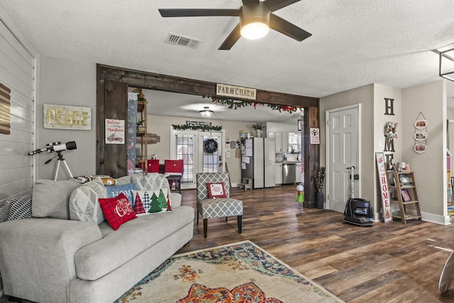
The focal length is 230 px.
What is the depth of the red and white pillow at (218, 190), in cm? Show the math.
Opposite edges: (207, 190), (225, 190)
True size ≈ 30.0 cm
Size in pixels = 225 − 207 = 18 px
Depth = focal length × true size / size in pixels = 230 × 30.0 / 18 = 383.3 cm
